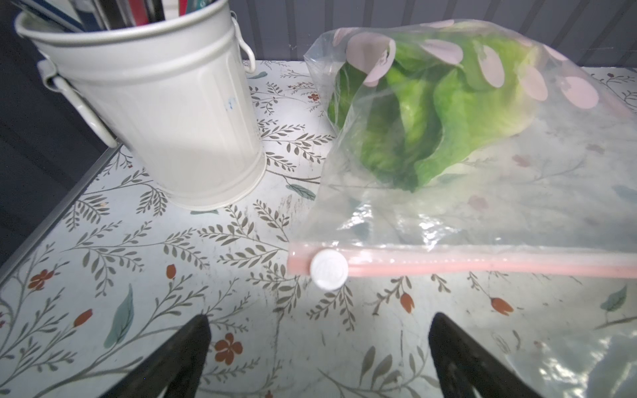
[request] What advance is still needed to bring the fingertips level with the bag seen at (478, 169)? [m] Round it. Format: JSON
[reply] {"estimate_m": 0.13}
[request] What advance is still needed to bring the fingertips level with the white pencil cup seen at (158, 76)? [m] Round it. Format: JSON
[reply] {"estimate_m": 0.06}
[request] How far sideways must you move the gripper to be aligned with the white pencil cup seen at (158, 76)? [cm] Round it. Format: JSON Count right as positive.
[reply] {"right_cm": -8}
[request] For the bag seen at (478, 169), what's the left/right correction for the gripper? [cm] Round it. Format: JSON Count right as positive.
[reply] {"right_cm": 14}
